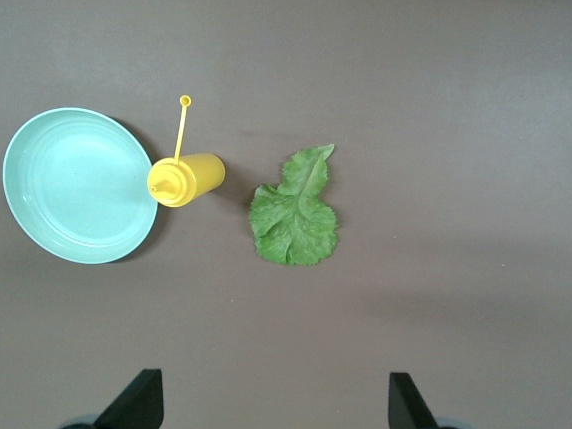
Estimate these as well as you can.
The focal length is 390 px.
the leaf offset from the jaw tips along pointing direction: 35.6 centimeters
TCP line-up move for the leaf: 0.1 centimeters to the right, then 3.7 centimeters up
